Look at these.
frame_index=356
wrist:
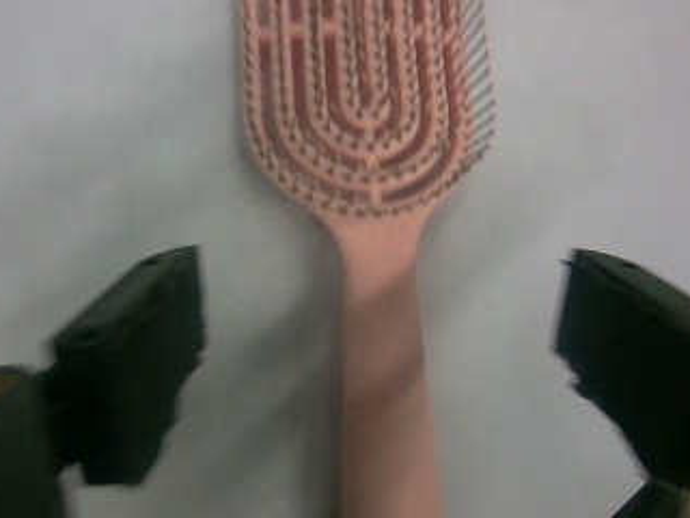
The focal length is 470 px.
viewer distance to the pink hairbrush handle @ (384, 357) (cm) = 13
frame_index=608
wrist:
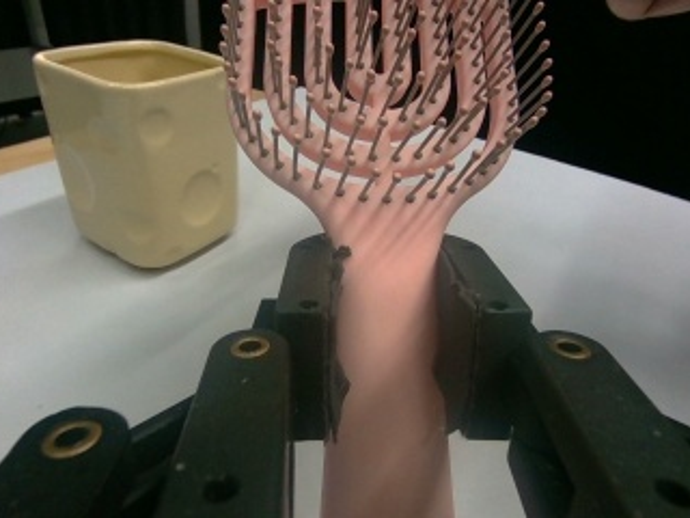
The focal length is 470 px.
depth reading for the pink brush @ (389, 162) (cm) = 10
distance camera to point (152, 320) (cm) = 24
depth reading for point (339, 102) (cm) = 10
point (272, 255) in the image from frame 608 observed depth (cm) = 30
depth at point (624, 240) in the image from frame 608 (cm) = 37
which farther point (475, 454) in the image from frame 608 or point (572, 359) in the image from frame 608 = point (475, 454) in the image from frame 608
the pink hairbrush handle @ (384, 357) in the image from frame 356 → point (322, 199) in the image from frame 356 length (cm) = 5
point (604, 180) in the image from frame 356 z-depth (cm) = 16
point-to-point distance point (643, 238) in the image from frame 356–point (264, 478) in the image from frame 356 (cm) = 15
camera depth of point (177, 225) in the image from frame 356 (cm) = 14
